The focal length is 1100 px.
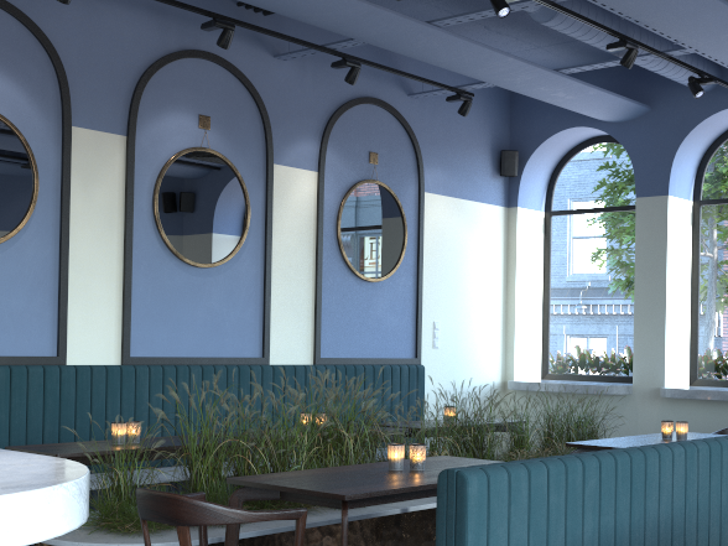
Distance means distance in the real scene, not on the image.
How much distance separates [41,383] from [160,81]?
2.25 metres

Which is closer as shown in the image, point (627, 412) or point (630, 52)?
point (630, 52)

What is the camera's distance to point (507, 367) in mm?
10589

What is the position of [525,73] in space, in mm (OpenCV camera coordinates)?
(1238, -1521, 8423)

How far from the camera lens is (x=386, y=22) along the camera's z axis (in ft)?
23.8

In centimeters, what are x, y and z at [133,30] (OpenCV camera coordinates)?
(-154, -162, 759)

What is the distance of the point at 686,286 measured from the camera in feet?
32.0

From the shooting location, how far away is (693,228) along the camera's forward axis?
388 inches

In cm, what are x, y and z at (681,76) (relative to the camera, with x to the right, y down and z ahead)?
(258, -160, 888)

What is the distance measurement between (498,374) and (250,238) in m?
3.33

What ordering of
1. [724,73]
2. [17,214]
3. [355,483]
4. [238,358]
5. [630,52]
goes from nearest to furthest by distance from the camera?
1. [355,483]
2. [17,214]
3. [630,52]
4. [238,358]
5. [724,73]

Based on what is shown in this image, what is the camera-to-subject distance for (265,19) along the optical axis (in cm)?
847

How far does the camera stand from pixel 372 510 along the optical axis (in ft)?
18.2

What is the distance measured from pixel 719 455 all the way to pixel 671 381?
516 cm

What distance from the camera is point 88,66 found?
7.33m

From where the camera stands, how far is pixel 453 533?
3.27 m

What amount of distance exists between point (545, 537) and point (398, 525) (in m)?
2.23

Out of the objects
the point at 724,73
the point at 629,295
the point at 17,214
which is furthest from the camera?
the point at 629,295

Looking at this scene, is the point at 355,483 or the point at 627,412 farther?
the point at 627,412

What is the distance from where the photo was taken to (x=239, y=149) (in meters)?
8.24

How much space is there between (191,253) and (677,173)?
14.5 ft

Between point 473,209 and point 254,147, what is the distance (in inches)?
107
